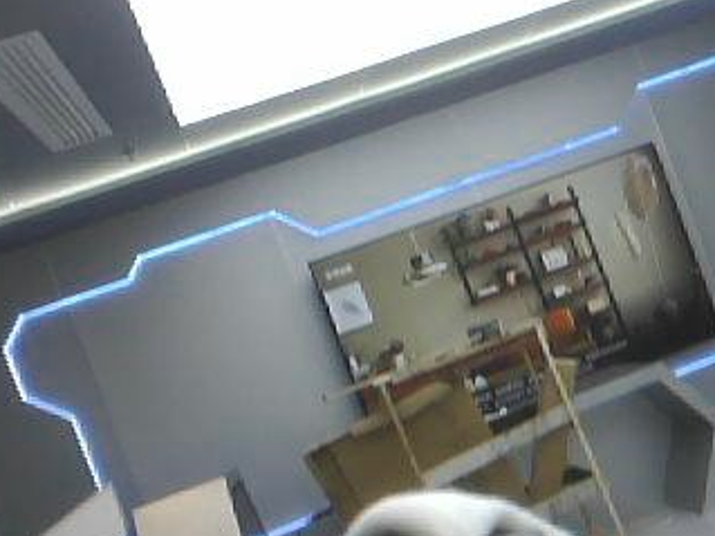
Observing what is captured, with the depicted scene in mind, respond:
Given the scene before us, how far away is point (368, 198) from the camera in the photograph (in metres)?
5.746

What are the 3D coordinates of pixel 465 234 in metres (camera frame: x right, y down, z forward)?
(0.552, -0.174, 5.669)

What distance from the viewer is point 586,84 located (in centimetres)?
569.4

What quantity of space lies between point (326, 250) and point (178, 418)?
114.6cm

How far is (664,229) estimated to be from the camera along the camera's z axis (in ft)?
18.253

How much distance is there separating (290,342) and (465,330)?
2.962 feet

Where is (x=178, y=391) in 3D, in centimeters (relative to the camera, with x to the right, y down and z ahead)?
(-91.2, 63.6, 577.4)

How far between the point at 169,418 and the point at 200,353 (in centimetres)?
36.7

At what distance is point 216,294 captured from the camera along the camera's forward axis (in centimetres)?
580.1

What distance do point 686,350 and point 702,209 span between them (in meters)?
0.727

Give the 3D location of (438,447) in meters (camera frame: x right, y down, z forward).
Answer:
(0.339, 0.757, 4.628)

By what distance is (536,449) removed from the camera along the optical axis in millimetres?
4793

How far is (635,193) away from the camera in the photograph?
5.598 m

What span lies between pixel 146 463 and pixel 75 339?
733mm

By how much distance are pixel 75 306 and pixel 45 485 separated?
923 mm

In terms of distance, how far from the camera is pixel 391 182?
5.739 meters

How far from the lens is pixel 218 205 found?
5835 millimetres

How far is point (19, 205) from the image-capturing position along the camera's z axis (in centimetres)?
549.4
